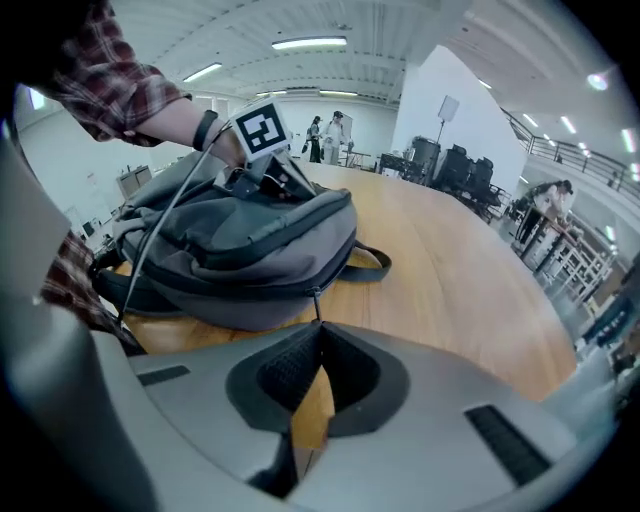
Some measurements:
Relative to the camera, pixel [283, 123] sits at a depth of 15.3 centimeters.
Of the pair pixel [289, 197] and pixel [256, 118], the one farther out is pixel [289, 197].
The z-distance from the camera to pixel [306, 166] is 75.6 centimeters.
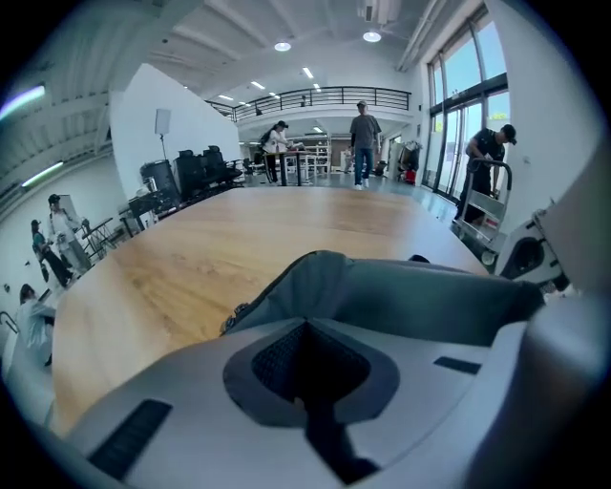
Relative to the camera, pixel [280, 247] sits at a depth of 25.4 centimeters.
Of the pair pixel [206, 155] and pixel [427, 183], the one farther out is pixel [427, 183].
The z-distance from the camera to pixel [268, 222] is 34.9 centimeters.
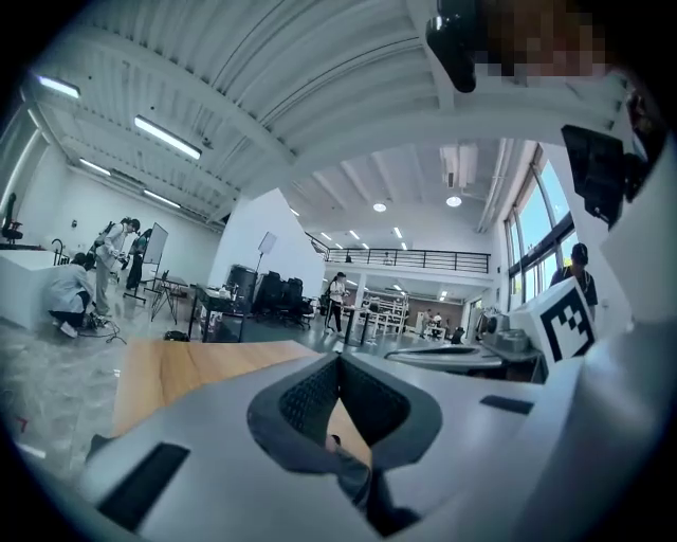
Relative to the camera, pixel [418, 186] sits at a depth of 519.7 centimeters.
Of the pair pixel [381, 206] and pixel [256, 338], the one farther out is pixel [381, 206].
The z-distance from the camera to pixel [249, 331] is 241.0 centimeters.
